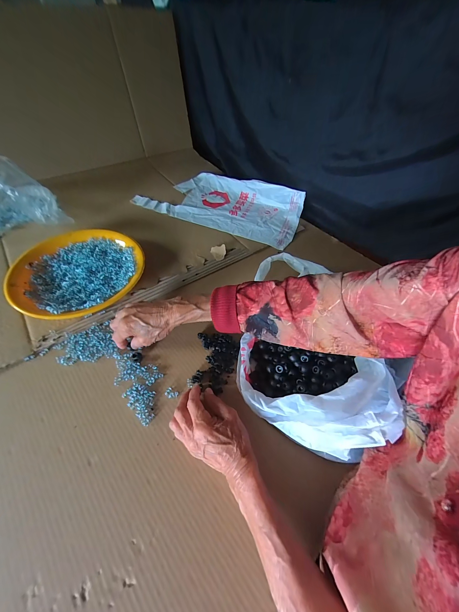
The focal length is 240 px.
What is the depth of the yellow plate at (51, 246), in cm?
49.5
